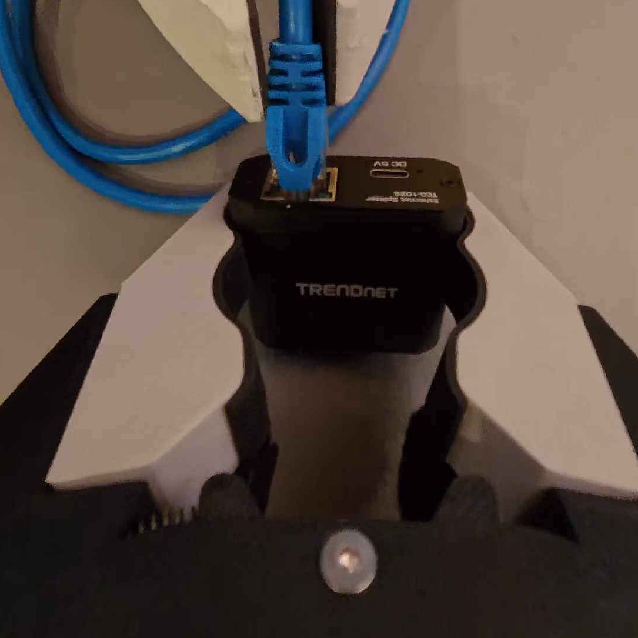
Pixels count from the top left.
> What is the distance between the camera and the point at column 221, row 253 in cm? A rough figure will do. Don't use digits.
Ten centimetres.
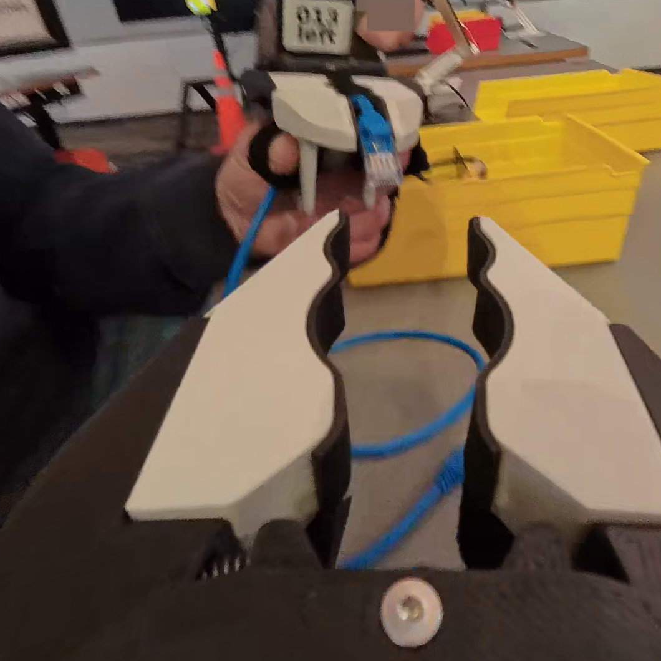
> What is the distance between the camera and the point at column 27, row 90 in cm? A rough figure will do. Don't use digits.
Two hundred fifty-three centimetres.
